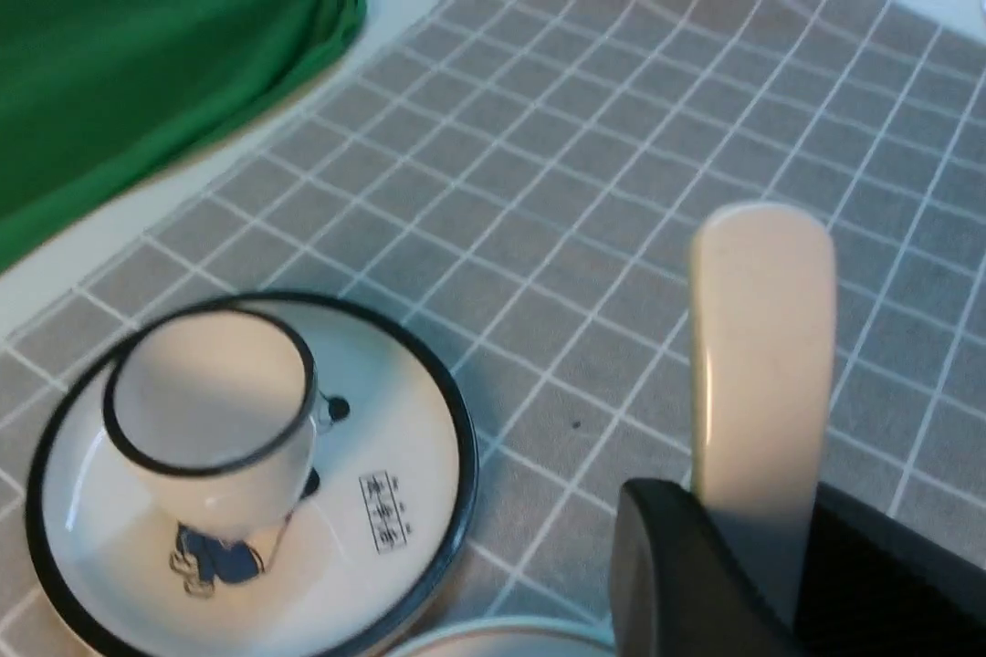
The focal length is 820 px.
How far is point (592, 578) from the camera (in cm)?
33.8
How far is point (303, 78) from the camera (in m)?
0.57
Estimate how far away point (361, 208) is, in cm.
48.7
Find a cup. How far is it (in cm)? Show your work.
Position in the image: (216, 411)
Edges: (178, 315), (263, 530)
Span in pixels = √((263 - 178)² + (530 - 315)²) = 231 px
Physical span ≈ 9.0 cm
Depth = focal length × physical span / span in pixels = 820 × 9.0 / 231 = 31.9 cm
